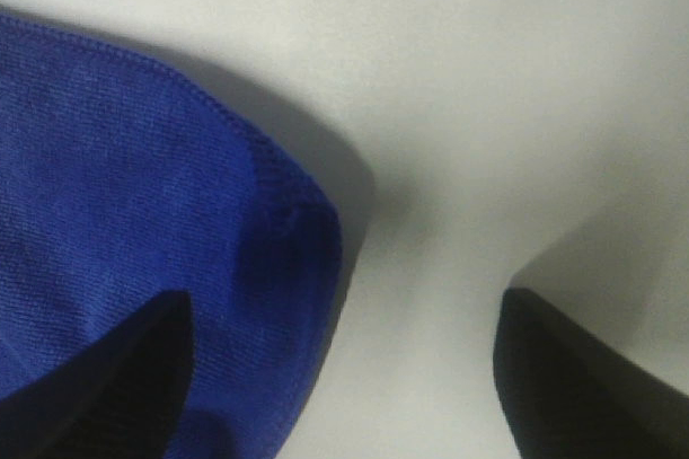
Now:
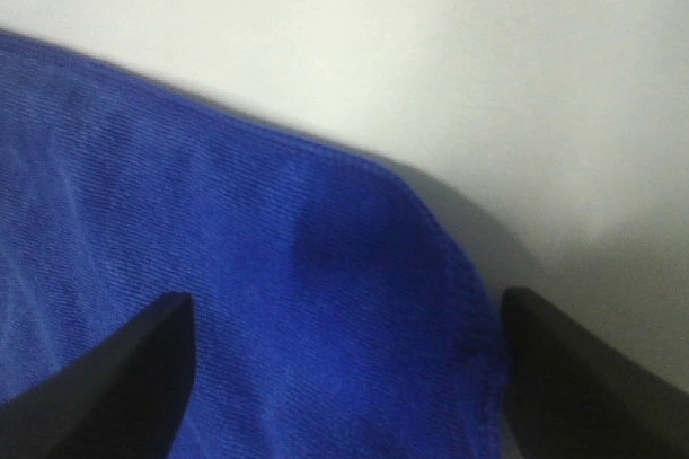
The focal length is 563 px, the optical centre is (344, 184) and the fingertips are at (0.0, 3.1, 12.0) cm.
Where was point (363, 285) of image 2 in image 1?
[170, 181]
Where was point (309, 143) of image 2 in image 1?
[95, 39]
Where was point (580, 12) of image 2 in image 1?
out of view
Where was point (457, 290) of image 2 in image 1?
[259, 170]
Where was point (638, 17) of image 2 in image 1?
out of view
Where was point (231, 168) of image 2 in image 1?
[18, 74]
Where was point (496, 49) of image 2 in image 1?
out of view
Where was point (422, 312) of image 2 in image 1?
[229, 200]
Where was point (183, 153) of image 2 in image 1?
out of view
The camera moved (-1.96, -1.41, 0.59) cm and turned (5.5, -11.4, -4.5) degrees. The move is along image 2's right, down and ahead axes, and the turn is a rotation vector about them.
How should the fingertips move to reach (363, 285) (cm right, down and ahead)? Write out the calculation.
Match in image 1: (170, 181)
Lens distortion: small
Without the rotation = (170, 181) rotated by (-5.5, 11.4, 4.5) degrees = (285, 225)
Disparity in x = 285 - 363 = -78 px
Pixels from centre = 285 - 344 = -59 px
Depth = (focal length × move right - pixels from centre × move ahead) / disparity = (563 × (-1.96) - (-59) × 0.59) / (-78) = (-1103.48 - (-34.81)) / (-78) = -1068.67 / (-78) = 13.7 cm
Right of the camera = (x - centre x) × depth / focal length = (363 - 344) × 13.7 / 563 = 0.5 cm
Down from the camera = (y - centre y) × depth / focal length = (285 - 184) × 13.7 / 563 = 2.5 cm
Offset = (right, down, depth) - fingertips = (0.5, 2.5, 13.7) - (0.0, 3.1, 12.0) = (0.5, -0.6, 1.7) cm
Between the fingers? no
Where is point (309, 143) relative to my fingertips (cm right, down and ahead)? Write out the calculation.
Match in image 1: (95, 39)
Lens distortion: small
Without the rotation = (95, 39) rotated by (-5.5, 11.4, 4.5) degrees = (232, 89)
Disparity in x = 232 - 309 = -77 px
Pixels from centre = 232 - 344 = -112 px
Depth = (focal length × move right - pixels from centre × move ahead) / disparity = (563 × (-1.96) - (-112) × 0.59) / (-77) = (-1103.48 - (-66.08)) / (-77) = -1037.4 / (-77) = 13.5 cm
Right of the camera = (x - centre x) × depth / focal length = (309 - 344) × 13.5 / 563 = -0.8 cm
Down from the camera = (y - centre y) × depth / focal length = (143 - 184) × 13.5 / 563 = -1.0 cm
Offset = (right, down, depth) - fingertips = (-0.8, -1.0, 13.5) - (0.0, 3.1, 12.0) = (-0.8, -4.1, 1.5) cm
Between the fingers? no
